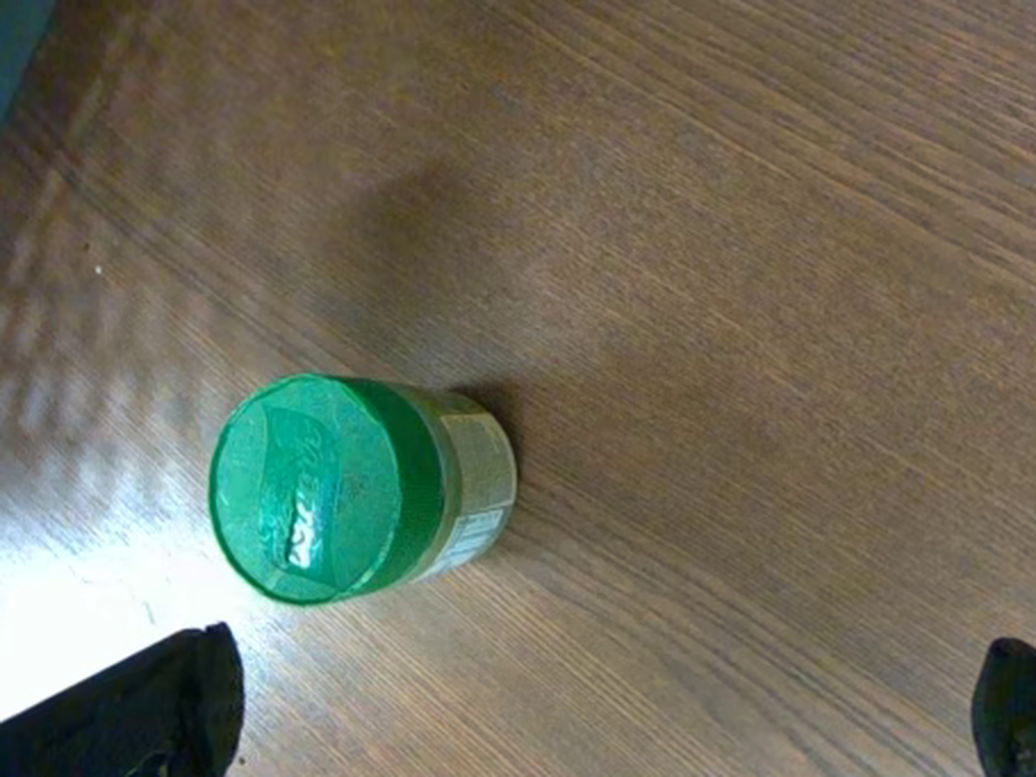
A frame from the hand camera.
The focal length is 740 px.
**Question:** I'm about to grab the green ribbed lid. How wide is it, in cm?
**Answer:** 6.9 cm

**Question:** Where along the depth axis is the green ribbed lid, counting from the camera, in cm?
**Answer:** 20.6 cm

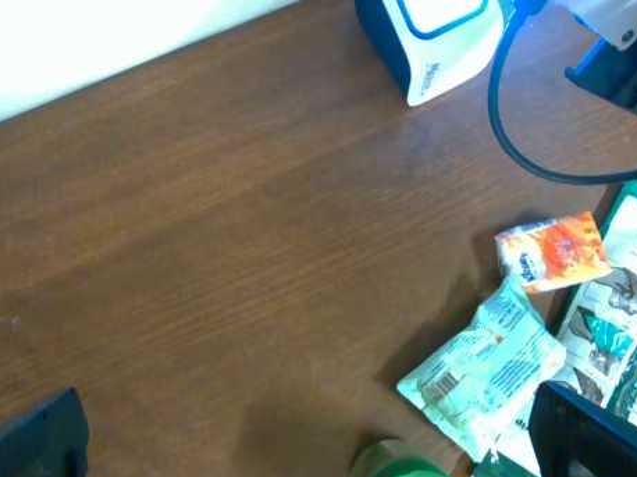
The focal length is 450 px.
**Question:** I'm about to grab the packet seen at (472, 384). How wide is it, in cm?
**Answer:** 6.7 cm

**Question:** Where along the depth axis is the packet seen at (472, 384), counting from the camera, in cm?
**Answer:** 34.0 cm

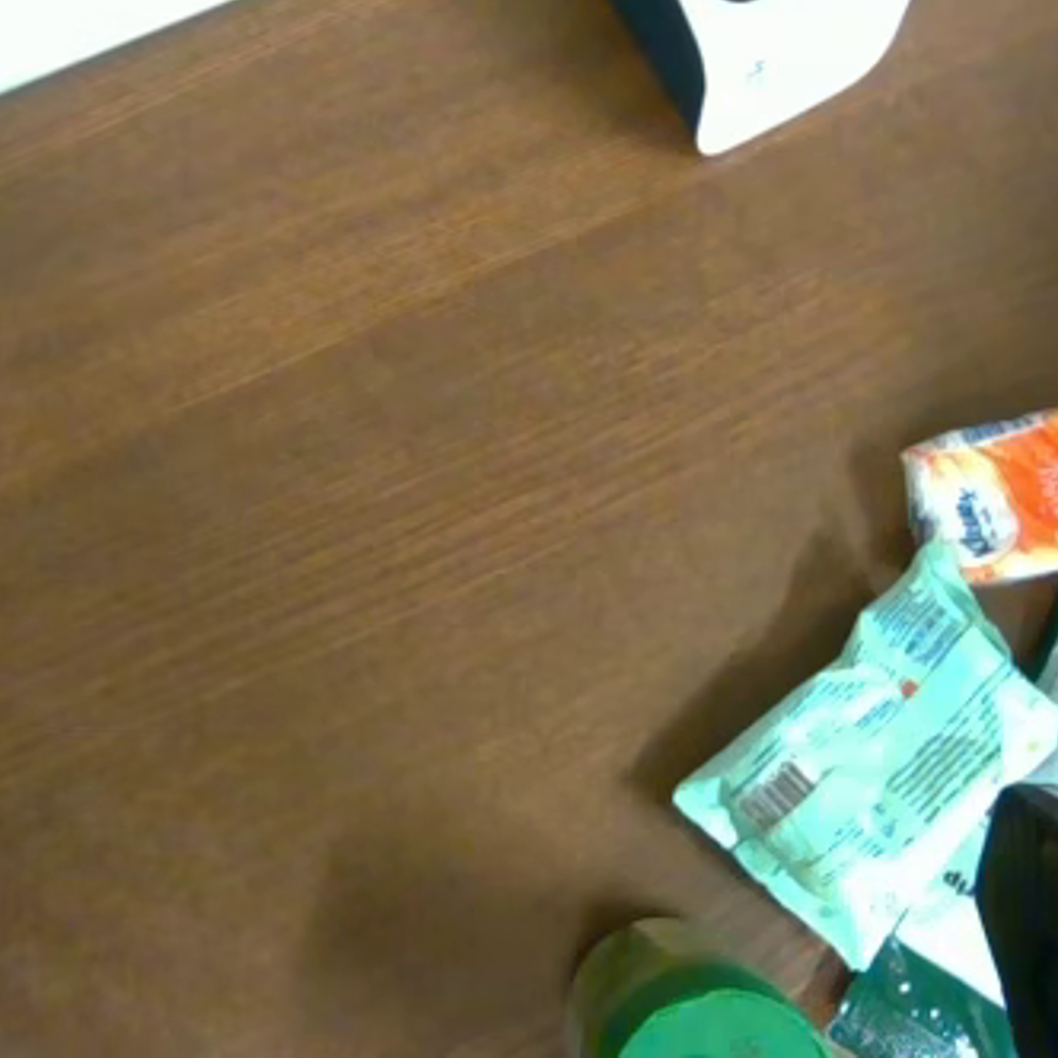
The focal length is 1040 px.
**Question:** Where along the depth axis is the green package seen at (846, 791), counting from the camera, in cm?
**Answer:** 34.0 cm

